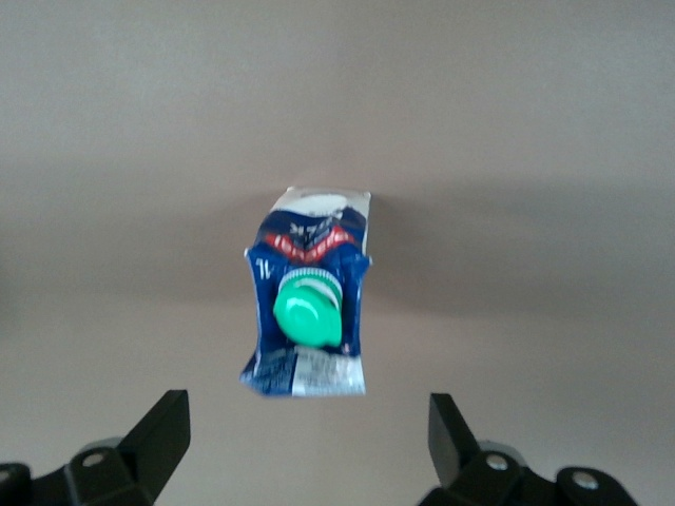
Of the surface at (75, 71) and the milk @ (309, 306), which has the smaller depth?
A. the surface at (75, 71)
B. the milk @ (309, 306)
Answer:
B.
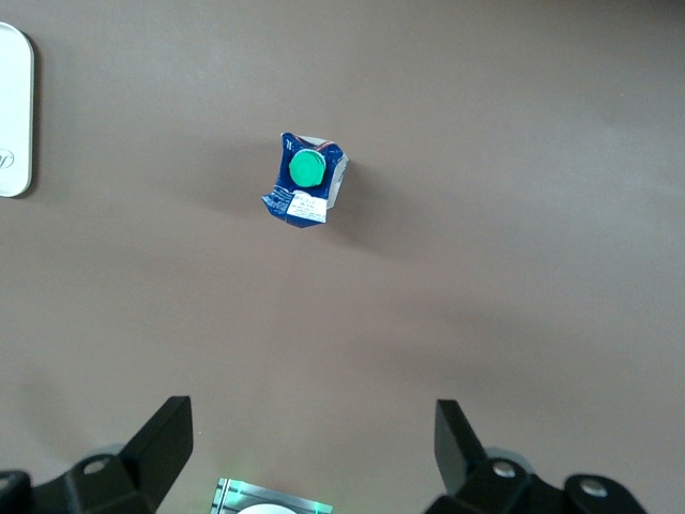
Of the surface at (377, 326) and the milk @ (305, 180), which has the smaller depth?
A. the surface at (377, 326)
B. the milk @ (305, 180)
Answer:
B.
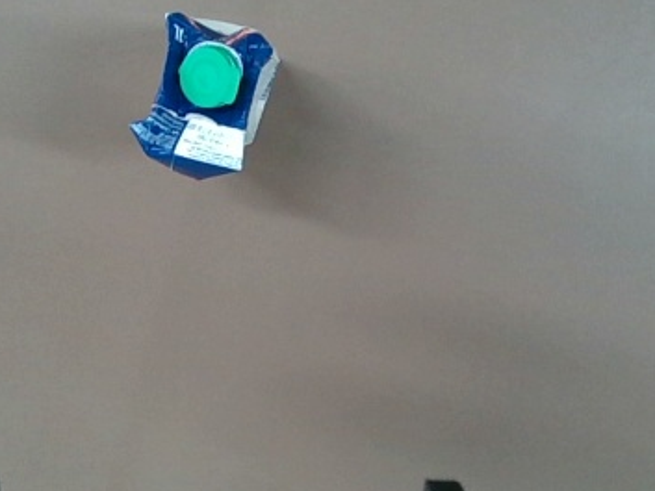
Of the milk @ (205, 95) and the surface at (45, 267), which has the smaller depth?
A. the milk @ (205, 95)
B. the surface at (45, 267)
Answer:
A.
